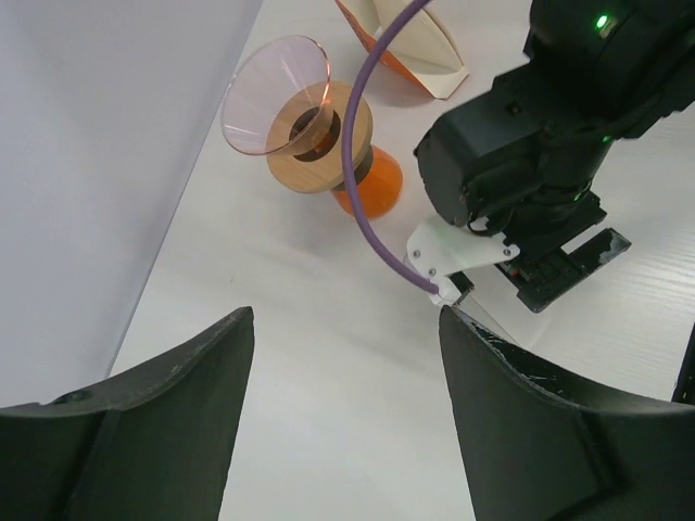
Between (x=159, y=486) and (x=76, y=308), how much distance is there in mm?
678

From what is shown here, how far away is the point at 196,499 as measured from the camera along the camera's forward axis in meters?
0.095

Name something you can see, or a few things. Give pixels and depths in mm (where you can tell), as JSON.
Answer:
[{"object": "brown ring", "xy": [320, 136]}, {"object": "orange beaker", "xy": [371, 185]}, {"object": "dripper", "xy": [277, 92], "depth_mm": 423}]

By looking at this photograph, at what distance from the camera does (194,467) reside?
0.094 m

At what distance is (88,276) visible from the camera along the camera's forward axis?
0.638 m

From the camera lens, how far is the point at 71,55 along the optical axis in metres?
0.542

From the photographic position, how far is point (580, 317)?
0.406 metres

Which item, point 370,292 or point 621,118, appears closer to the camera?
point 621,118

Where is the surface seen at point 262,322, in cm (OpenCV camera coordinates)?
(-12.1, 8.0, 57.5)

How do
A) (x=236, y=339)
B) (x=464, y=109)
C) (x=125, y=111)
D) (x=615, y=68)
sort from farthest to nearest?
(x=125, y=111), (x=464, y=109), (x=615, y=68), (x=236, y=339)

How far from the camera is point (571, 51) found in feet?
0.655

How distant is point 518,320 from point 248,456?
0.370 m

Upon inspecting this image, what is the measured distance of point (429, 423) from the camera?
446mm

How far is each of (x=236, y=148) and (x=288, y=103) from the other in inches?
3.99

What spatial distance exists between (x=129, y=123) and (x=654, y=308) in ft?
2.287

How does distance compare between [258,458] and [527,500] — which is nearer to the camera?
[527,500]

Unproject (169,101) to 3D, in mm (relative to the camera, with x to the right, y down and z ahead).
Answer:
(-286, -256, 664)

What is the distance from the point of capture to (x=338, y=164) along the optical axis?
15.94 inches
